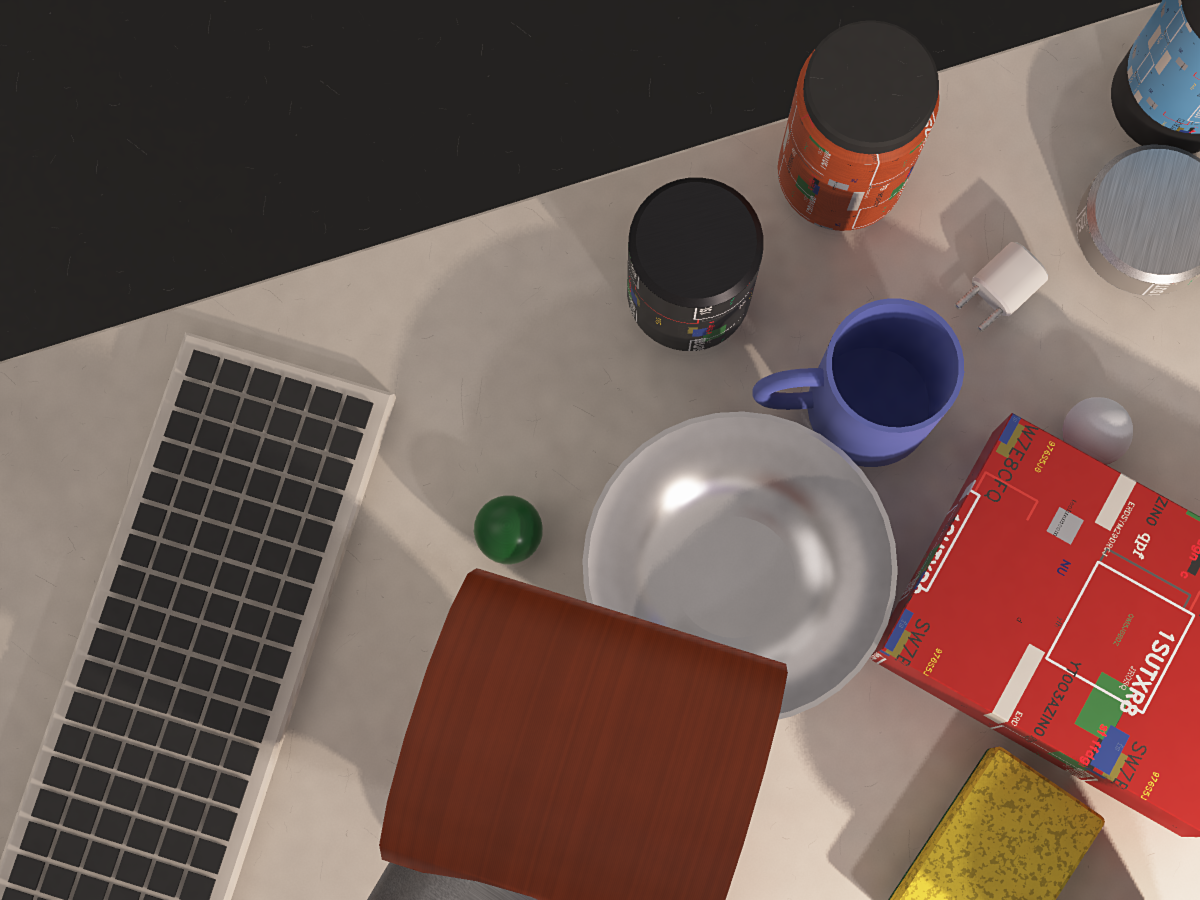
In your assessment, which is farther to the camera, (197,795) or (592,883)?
(197,795)

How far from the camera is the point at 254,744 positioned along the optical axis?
112.1 centimetres

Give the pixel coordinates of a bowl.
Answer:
(749, 547)

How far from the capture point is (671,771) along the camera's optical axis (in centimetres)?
56.2

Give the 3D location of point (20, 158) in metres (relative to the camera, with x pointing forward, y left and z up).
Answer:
(1.863, 0.547, 0.275)

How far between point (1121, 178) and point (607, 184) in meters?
0.304

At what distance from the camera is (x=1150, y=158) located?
1.159m

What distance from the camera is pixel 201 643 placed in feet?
3.703

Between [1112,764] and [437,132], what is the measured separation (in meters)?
1.019

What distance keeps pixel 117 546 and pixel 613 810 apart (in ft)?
2.128

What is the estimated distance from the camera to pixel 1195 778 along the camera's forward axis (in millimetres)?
1069

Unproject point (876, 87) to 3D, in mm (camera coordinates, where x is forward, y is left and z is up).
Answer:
(1048, -147, 193)

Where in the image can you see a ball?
(1099, 429)

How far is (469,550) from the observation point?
1155mm

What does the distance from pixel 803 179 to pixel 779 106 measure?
760mm

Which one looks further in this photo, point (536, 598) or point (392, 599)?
point (392, 599)

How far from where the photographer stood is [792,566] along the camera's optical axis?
3.765ft

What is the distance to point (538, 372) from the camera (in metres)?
1.174
